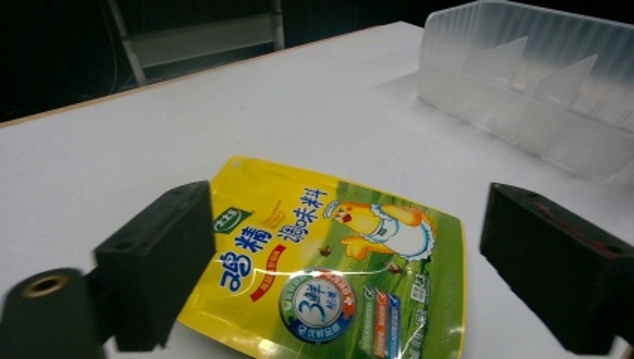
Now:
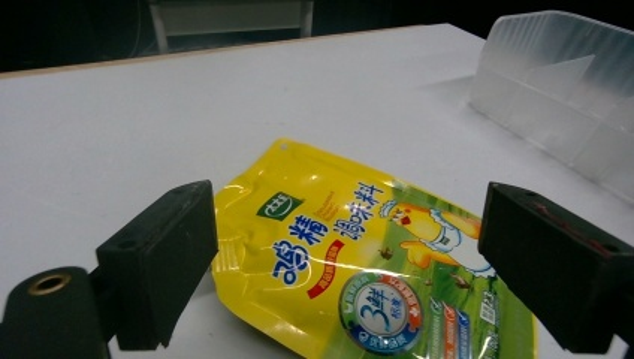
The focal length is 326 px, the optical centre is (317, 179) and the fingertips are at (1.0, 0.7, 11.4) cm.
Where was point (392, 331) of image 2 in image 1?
[328, 321]
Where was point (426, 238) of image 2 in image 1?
[365, 232]
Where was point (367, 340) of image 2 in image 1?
[305, 332]
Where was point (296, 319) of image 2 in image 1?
[241, 322]
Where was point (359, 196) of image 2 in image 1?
[305, 201]
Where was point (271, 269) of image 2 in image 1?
[218, 280]
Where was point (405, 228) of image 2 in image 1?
[346, 225]
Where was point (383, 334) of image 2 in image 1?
[319, 325]
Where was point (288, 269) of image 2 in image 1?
[233, 278]
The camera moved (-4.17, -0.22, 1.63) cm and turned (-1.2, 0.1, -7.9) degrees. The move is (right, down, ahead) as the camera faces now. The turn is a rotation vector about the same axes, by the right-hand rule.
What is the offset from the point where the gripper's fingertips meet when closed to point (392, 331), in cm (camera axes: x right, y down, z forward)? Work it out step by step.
In image 1: (328, 321)
Lens distortion: small
Without the rotation = (328, 321) rotated by (1.2, -0.1, 7.9) degrees = (308, 313)
Disparity in x = 308 - 392 = -84 px
Pixels from centre = 308 - 317 = -9 px
Depth = (focal length * move right - pixels from centre * move ahead) / disparity = (326 * (-4.17) - (-9) * 1.63) / (-84) = (-1359.42 - (-14.67)) / (-84) = -1344.75 / (-84) = 16.0 cm
Right of the camera = (x - centre x) * depth / focal length = (392 - 317) * 16.0 / 326 = 3.7 cm
Down from the camera = (y - centre y) * depth / focal length = (331 - 179) * 16.0 / 326 = 7.5 cm
Offset = (right, down, depth) - fingertips = (3.7, 7.5, 16.0) - (1.0, 0.7, 11.4) = (2.7, 6.8, 4.6) cm
Would the fingertips close on that exact spot? no
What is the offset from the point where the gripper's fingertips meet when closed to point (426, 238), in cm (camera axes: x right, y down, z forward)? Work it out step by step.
In image 1: (365, 232)
Lens distortion: small
Without the rotation = (365, 232) rotated by (1.2, -0.1, 7.9) degrees = (357, 231)
Disparity in x = 357 - 426 = -69 px
Pixels from centre = 357 - 317 = 40 px
Depth = (focal length * move right - pixels from centre * move ahead) / disparity = (326 * (-4.17) - 40 * 1.63) / (-69) = (-1359.42 - 65.2) / (-69) = -1424.62 / (-69) = 20.6 cm
Right of the camera = (x - centre x) * depth / focal length = (426 - 317) * 20.6 / 326 = 6.9 cm
Down from the camera = (y - centre y) * depth / focal length = (238 - 179) * 20.6 / 326 = 3.7 cm
Offset = (right, down, depth) - fingertips = (6.9, 3.7, 20.6) - (1.0, 0.7, 11.4) = (5.9, 3.0, 9.2) cm
Would the fingertips close on that exact spot? no
